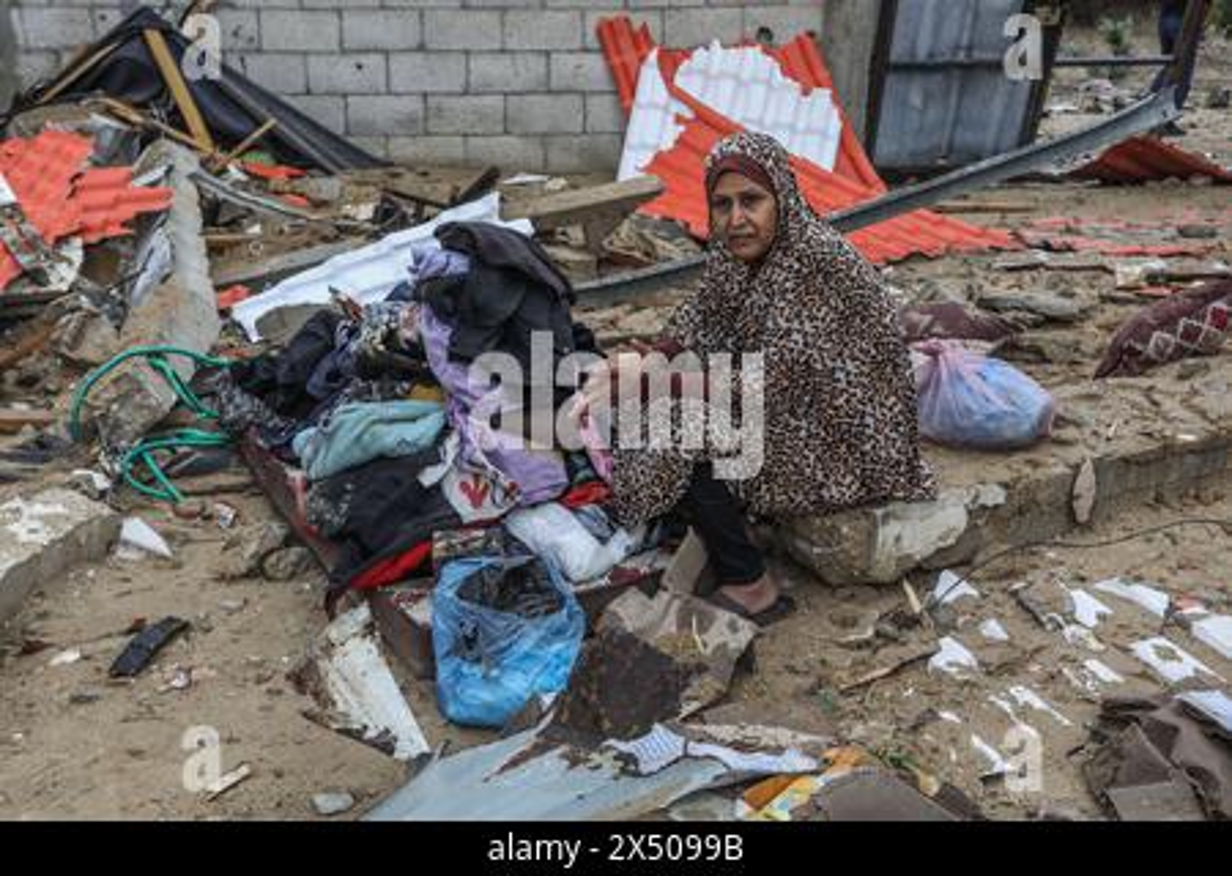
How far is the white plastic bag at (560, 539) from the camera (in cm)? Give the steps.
Endpoints: (520, 509), (604, 576)
Actual span ~ 32.0 cm
Apparent span = sqrt((604 - 520)**2 + (576 - 509)**2) = 107 px
Focal length ~ 1100 px
Distance from the camera = focal length * actual span / apparent span = 1100 * 32.0 / 107 = 329.0 cm
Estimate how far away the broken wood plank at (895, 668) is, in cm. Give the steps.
Endpoints: (839, 690), (940, 647)
Actual span ~ 30.9 cm
Apparent span = sqrt((940 - 839)**2 + (690 - 647)**2) = 110 px
Distance from the camera = focal length * actual span / apparent span = 1100 * 30.9 / 110 = 309.0 cm
